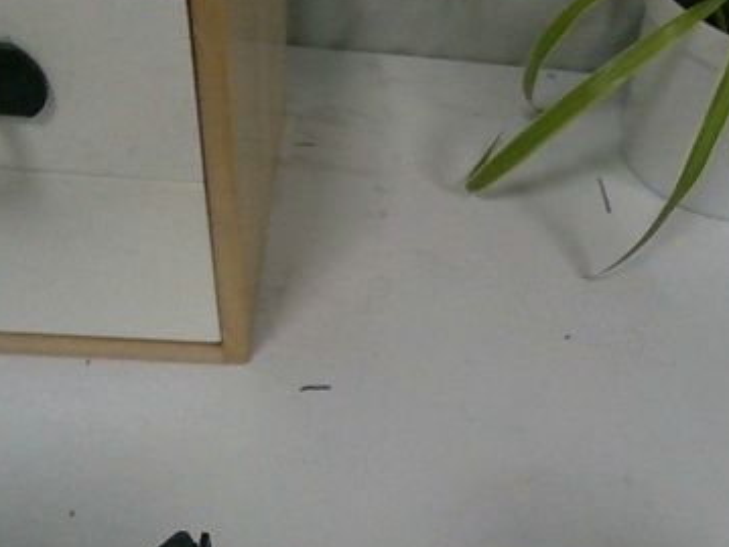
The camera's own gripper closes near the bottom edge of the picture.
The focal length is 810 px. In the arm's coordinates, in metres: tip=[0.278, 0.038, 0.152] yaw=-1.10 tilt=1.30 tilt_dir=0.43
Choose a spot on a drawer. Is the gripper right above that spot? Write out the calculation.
Drawer: pixel (90, 108)
Spot straight below the gripper: below the image
Error right in the image: about -0.131 m
Error up in the image: about 0.230 m
Image right, in the arm's axes = (cos(yaw), sin(yaw)) = (cos(-1.10), sin(-1.10)) = (0.454, -0.891)
Image up, in the arm's axes = (-sin(yaw), cos(yaw)) = (0.891, 0.454)
Move = error right * image right + error up * image up = -0.131 * (0.454, -0.891) + 0.230 * (0.891, 0.454) = (0.145, 0.221) m
New position = tip + move = (0.278, 0.038) + (0.145, 0.221) = (0.423, 0.259) m
Distance to move = sqrt(0.145^2 + 0.221^2) = 0.264 m
Lined up (within 0.02 m)? 0.264 >= 0.02, so no
